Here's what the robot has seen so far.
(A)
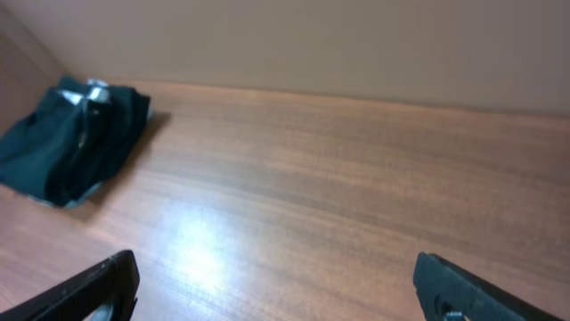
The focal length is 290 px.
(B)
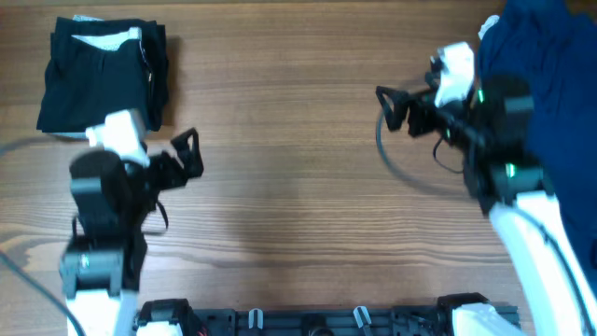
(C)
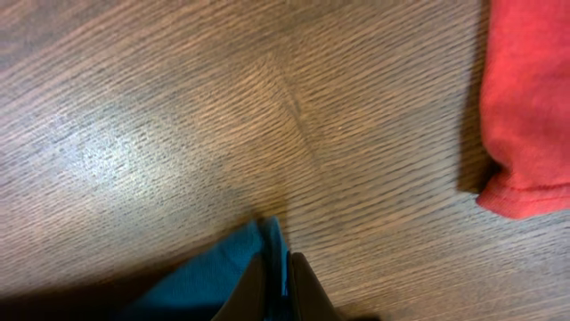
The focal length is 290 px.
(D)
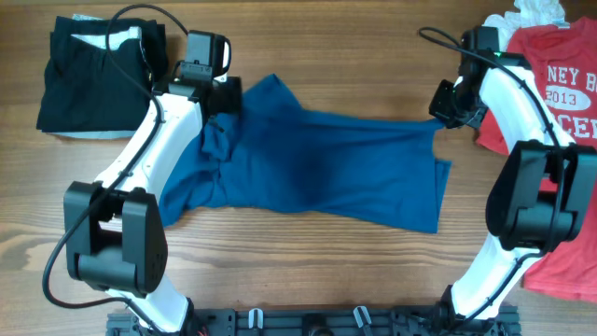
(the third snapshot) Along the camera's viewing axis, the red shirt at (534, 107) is 11.9 cm out.
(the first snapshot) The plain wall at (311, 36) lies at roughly 45.3 cm from the camera.
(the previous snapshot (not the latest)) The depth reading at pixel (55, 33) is 12.7 cm.
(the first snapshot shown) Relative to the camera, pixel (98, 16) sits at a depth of 61.3 cm.
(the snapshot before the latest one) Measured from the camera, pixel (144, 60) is 12.8 cm away.
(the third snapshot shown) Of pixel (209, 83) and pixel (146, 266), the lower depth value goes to pixel (209, 83).
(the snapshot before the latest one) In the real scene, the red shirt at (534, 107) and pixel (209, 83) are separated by 13.9 cm, point to point.
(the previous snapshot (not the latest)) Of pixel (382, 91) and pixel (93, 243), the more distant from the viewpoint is pixel (93, 243).
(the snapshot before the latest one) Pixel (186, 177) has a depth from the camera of 14.4 cm.
